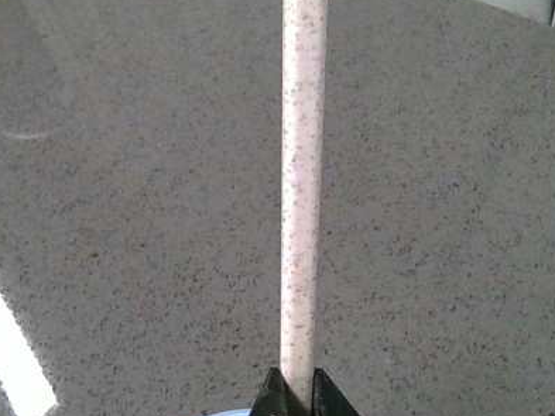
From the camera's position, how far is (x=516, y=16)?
1.453 ft

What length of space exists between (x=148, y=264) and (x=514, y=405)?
0.209m

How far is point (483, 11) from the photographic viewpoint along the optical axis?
1.496ft

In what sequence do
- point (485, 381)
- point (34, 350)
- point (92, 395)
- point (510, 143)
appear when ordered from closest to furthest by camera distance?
point (485, 381)
point (92, 395)
point (34, 350)
point (510, 143)

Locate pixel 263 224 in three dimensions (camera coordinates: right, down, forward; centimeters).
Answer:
(-0.9, 1.1, 34.2)

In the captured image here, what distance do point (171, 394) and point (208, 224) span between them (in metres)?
0.114

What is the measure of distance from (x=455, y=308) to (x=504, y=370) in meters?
0.038

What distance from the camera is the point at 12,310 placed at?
0.329 m

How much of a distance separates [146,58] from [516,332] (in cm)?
38.1

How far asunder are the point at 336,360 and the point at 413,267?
6.8cm

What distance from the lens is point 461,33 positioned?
0.443 meters

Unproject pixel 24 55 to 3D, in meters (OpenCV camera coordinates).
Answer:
(-0.252, -0.152, 0.556)

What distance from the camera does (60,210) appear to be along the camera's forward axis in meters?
0.385

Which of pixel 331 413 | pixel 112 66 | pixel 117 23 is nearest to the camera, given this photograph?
pixel 331 413

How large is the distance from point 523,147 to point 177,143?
9.00 inches

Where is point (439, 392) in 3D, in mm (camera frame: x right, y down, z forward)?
(73, 84, 253)

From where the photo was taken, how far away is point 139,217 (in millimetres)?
365

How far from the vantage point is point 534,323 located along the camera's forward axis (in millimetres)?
269

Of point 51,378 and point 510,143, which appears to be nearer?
point 51,378

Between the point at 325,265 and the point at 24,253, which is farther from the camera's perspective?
the point at 24,253

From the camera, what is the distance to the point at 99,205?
38.2 cm

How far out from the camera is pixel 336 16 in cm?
49.5

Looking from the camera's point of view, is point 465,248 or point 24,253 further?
point 24,253
